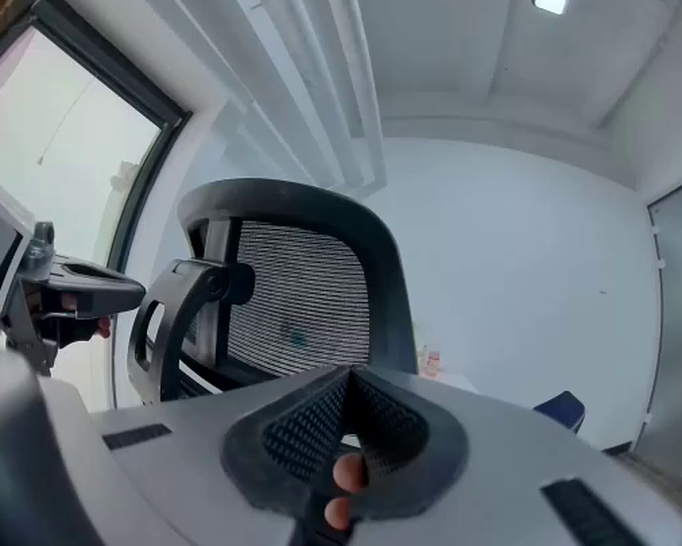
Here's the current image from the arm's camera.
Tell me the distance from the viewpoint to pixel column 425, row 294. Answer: 1168 mm, roughly.
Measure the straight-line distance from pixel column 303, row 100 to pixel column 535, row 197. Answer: Straight line: 1597 mm.
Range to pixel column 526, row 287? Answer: 989 mm, roughly.
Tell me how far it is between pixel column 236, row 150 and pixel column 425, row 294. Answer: Approximately 1237 mm.
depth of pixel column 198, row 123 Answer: It's roughly 574 mm from the lens.
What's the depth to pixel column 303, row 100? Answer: That's 759 mm.
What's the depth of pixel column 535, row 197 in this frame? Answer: 1035 mm or so.
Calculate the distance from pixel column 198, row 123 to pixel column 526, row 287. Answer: Looks like 1859 mm.
